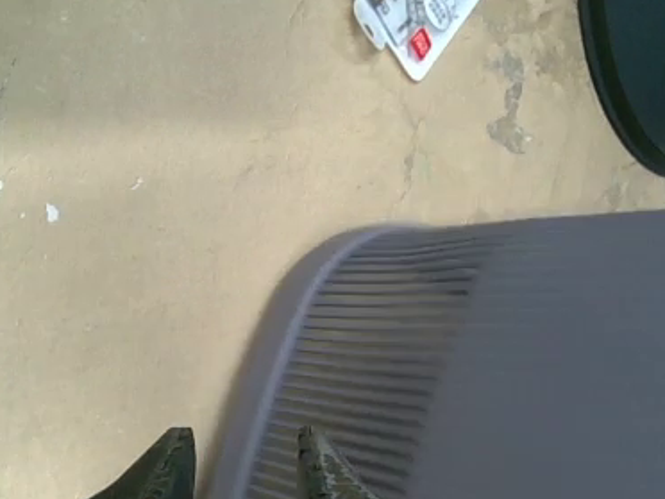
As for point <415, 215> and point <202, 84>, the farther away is point <415, 215>.
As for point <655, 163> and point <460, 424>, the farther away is point <655, 163>.
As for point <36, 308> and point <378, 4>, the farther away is point <378, 4>.
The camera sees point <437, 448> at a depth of 239 millimetres.
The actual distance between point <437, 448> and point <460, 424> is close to 11 millimetres.
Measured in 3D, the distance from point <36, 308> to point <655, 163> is 427 millimetres.
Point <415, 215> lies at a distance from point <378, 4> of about 107 millimetres.
